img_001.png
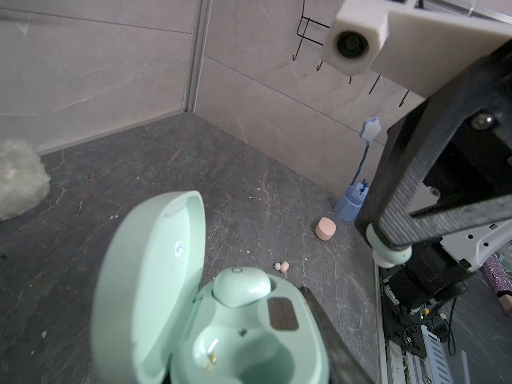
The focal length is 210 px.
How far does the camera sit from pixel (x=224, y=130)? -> 826 mm
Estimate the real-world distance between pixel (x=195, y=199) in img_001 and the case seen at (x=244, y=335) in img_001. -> 50 mm
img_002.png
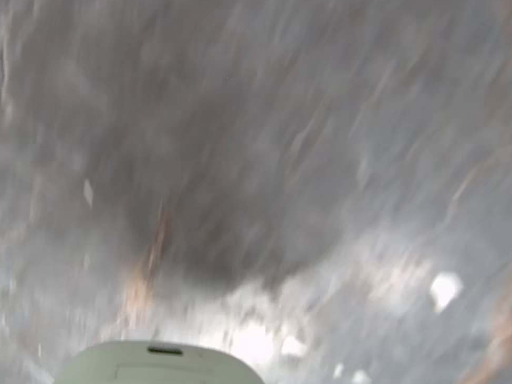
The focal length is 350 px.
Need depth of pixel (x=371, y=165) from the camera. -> 112 mm
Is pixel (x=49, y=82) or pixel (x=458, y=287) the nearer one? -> Pixel (x=49, y=82)
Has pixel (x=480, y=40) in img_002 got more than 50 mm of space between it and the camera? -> Yep
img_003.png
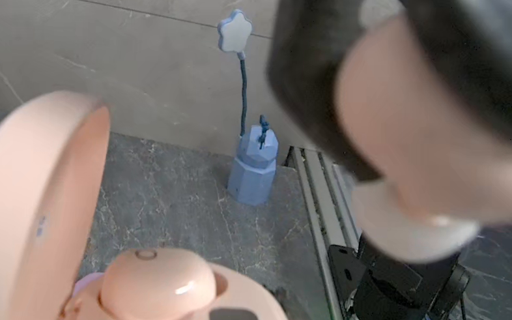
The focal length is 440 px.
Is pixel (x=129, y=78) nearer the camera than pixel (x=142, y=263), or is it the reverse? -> Pixel (x=142, y=263)
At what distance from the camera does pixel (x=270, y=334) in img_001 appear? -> 65 mm
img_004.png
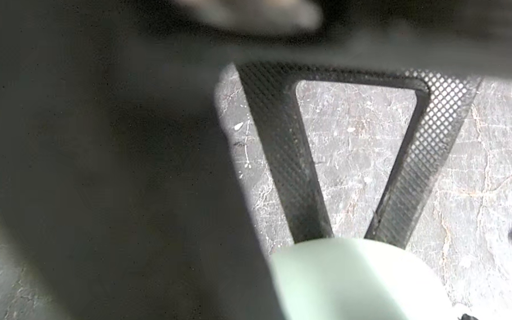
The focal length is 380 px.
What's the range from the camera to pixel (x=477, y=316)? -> 235 mm
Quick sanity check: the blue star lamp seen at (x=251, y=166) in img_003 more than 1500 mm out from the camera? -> Nope
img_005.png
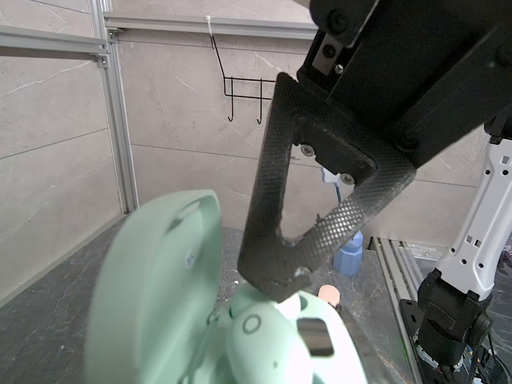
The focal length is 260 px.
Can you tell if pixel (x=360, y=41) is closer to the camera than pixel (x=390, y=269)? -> Yep
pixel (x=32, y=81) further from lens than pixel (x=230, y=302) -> Yep
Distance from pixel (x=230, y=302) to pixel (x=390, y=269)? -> 638 mm
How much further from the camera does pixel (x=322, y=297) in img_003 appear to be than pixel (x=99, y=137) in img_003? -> 472 mm
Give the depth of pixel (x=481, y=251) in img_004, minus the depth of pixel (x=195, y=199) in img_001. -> 162 mm
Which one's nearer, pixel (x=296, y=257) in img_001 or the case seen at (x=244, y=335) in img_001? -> The case seen at (x=244, y=335) in img_001
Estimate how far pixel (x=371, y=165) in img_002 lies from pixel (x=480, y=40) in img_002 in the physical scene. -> 35 mm
